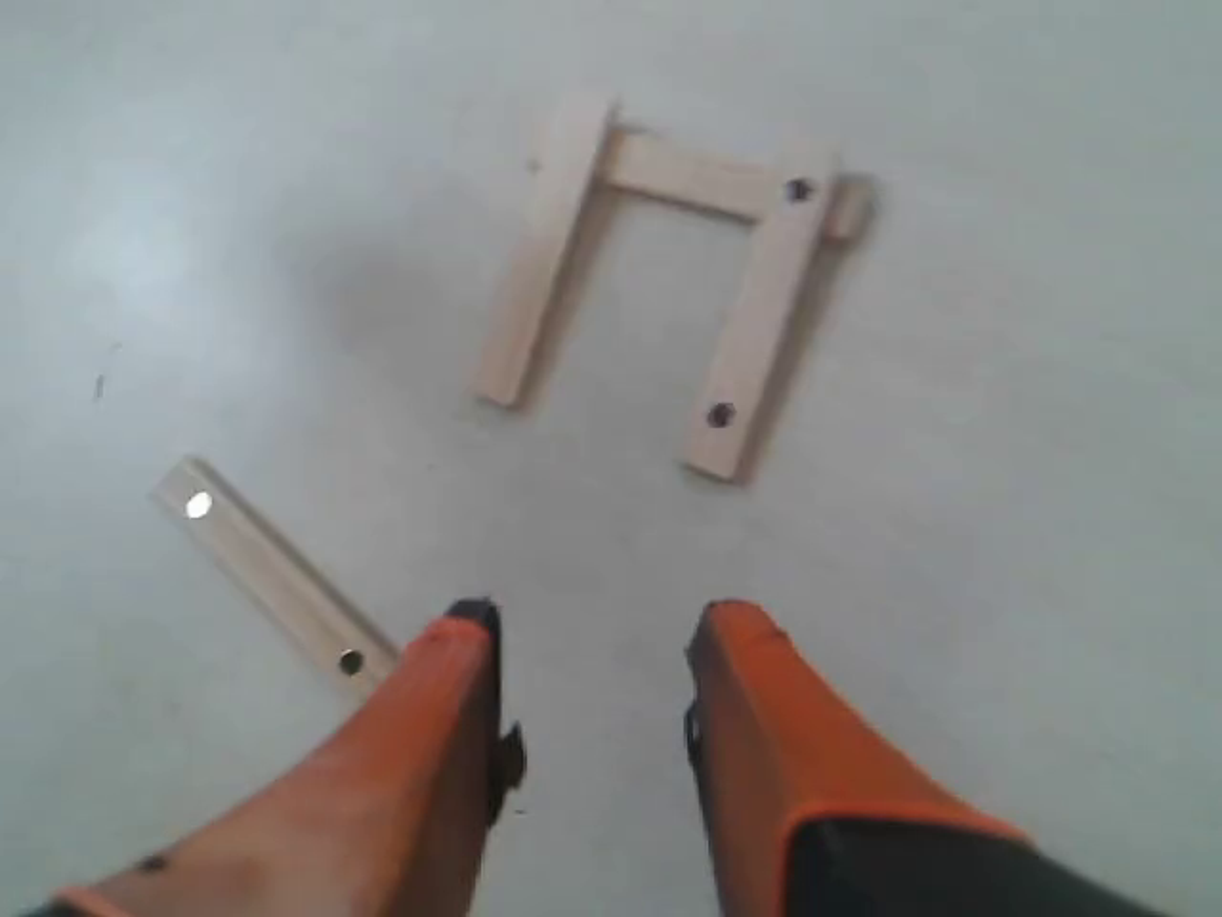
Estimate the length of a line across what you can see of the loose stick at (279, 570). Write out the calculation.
Actual size ≈ 2.0 cm
Endpoints: (253, 598), (298, 551)
Size in the image = √((298 − 253)² + (598 − 551)²) = 65 px
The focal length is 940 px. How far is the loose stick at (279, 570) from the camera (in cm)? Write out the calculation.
Distance from the camera = focal length × actual size ÷ size in the image = 940 × 2.0 ÷ 65 = 28.9 cm
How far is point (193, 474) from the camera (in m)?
0.315
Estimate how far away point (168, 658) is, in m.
0.308
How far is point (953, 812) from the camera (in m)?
0.076
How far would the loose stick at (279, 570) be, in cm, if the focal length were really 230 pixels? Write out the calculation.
Distance from the camera = focal length × actual size ÷ size in the image = 230 × 2.0 ÷ 65 = 7.1 cm
